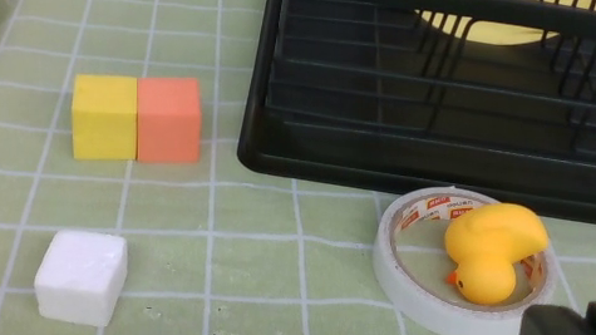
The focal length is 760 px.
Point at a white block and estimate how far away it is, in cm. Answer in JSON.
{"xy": [82, 271], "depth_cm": 36.0}
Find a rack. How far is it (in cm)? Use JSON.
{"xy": [375, 94], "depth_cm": 50.8}
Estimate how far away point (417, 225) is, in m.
0.450
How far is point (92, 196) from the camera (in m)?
0.437
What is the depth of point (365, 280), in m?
0.413
